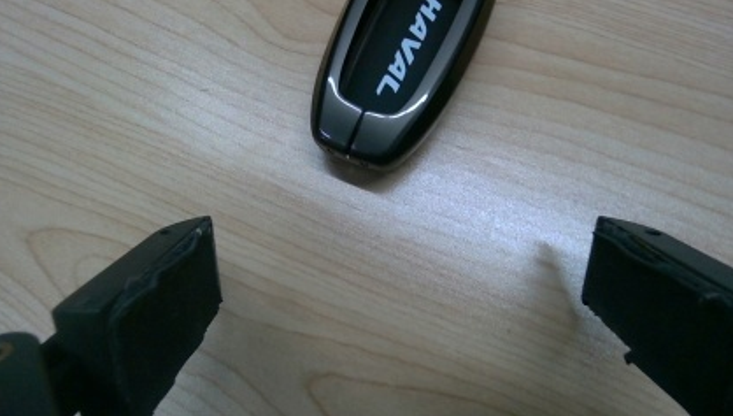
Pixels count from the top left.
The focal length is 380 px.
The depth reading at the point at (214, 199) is 4.7 inches.
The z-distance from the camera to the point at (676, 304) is 2.5 inches.
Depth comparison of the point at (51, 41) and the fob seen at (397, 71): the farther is the point at (51, 41).
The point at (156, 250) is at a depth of 2.8 inches.
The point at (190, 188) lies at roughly 4.7 inches from the camera.
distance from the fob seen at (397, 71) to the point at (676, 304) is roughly 3.4 inches
